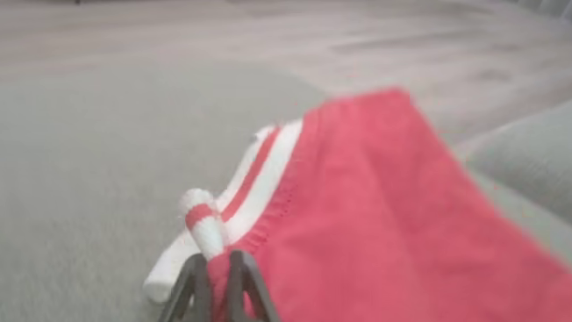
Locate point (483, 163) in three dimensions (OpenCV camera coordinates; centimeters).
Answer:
(21.8, 0.6, 52.9)

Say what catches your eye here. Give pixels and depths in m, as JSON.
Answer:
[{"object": "red garment", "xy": [406, 293], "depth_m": 0.136}]

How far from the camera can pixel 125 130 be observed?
0.295 m

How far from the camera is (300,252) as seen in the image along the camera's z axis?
134 millimetres

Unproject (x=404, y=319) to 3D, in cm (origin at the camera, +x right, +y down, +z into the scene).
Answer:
(3.5, 4.7, 13.0)

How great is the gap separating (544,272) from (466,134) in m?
1.263

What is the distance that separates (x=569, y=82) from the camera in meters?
2.017

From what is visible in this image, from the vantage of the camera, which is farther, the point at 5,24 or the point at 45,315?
the point at 5,24

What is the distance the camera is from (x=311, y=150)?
0.164 metres

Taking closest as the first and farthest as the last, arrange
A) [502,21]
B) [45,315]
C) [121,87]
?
[45,315], [121,87], [502,21]

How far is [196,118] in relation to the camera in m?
0.331

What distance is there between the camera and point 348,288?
0.130 m

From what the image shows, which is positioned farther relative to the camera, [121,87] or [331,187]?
[121,87]

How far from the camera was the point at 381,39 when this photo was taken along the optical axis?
82.16 inches

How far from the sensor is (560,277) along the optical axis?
17.2cm

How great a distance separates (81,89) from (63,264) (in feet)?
0.704

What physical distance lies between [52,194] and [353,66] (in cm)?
157.9

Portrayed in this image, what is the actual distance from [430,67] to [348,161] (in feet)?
5.923
